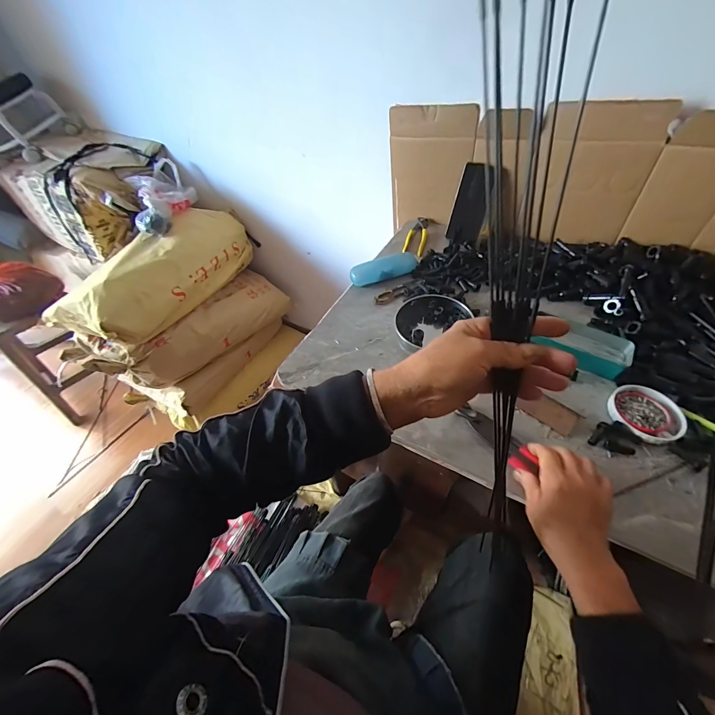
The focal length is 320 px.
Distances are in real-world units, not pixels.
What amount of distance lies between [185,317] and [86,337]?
332 mm

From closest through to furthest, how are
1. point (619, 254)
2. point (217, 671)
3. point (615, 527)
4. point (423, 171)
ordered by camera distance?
point (217, 671), point (615, 527), point (619, 254), point (423, 171)

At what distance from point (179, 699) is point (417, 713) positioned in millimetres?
387

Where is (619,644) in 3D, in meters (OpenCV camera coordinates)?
(0.220, 0.240, 0.270)

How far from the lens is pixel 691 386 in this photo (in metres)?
0.496

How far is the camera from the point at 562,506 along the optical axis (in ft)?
1.118

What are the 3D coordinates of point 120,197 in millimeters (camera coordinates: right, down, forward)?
(-842, -566, 1142)

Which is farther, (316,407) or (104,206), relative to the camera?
(104,206)

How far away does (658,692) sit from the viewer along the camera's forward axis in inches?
9.73

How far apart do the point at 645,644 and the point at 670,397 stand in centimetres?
37.8

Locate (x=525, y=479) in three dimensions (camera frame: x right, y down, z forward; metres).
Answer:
(0.212, 0.154, 0.407)

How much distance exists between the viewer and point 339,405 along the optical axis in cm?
26.3

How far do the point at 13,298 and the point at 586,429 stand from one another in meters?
1.782

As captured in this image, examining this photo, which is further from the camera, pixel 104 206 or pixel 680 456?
pixel 104 206

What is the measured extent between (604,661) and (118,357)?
1.270 meters

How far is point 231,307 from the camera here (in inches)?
48.10

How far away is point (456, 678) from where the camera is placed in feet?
1.426

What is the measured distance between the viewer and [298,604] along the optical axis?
46.4 cm

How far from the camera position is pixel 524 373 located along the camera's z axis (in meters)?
0.295

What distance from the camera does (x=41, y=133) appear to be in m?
1.304

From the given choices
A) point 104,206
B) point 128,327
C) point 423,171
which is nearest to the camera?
point 423,171

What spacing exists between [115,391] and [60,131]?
1.152 metres

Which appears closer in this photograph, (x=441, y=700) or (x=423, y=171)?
(x=441, y=700)
